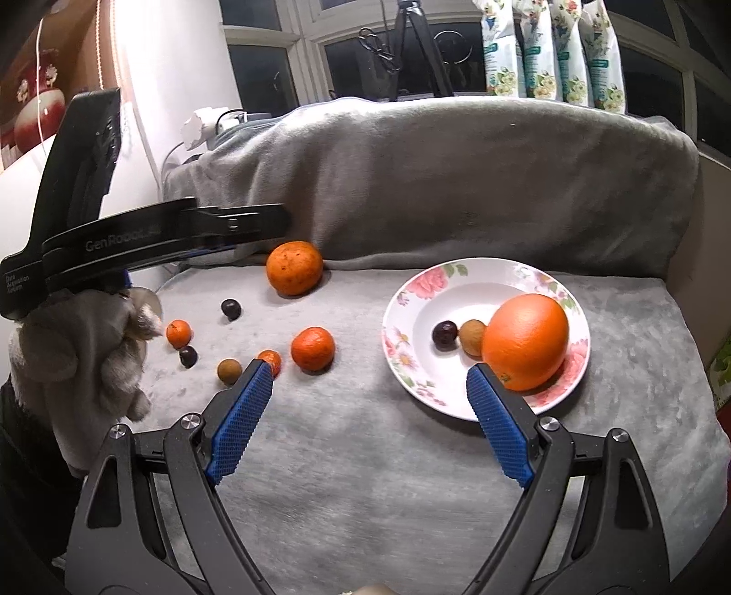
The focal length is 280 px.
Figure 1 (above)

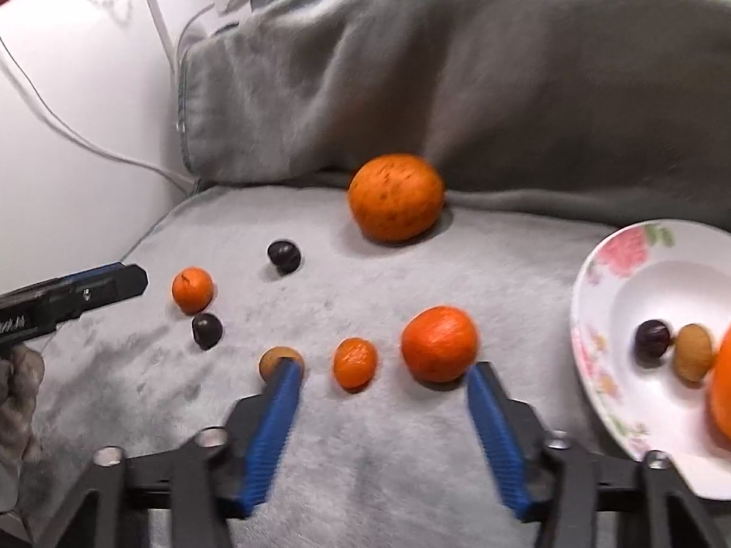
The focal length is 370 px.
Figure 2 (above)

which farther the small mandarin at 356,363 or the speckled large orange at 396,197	speckled large orange
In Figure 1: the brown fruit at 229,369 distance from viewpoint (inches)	9.5
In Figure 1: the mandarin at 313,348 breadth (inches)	1.6
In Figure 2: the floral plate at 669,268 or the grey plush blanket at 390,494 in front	grey plush blanket
